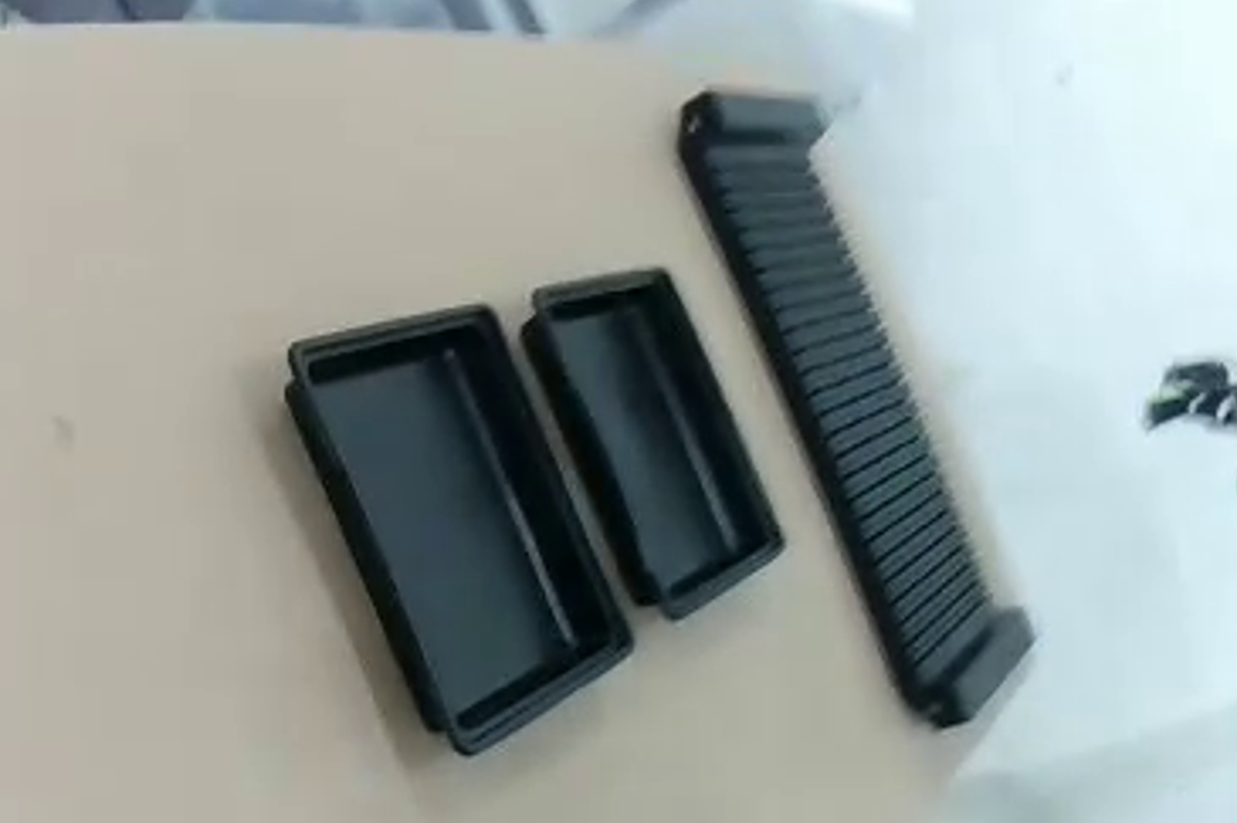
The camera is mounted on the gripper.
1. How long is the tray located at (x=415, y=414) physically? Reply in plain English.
close to 18.8 cm
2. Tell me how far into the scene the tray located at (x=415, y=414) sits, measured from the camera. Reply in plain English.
57.2 cm.
